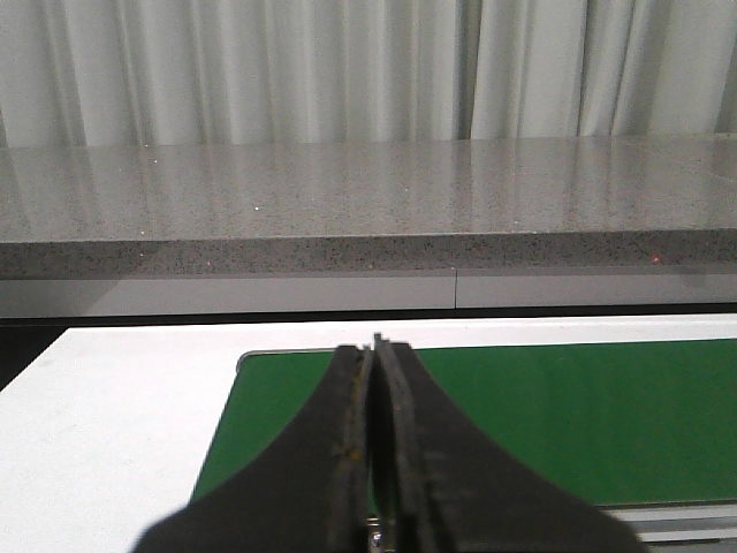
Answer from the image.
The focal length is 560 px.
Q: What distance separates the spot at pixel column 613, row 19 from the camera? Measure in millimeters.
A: 1044 mm
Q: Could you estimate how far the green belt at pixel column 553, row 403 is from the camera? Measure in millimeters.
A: 345 mm
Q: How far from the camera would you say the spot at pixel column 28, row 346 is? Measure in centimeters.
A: 59.6 cm
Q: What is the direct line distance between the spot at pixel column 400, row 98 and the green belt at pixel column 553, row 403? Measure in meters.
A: 0.821 m
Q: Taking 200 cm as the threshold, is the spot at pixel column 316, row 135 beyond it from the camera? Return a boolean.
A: false
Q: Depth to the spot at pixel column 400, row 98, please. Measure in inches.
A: 42.1 in
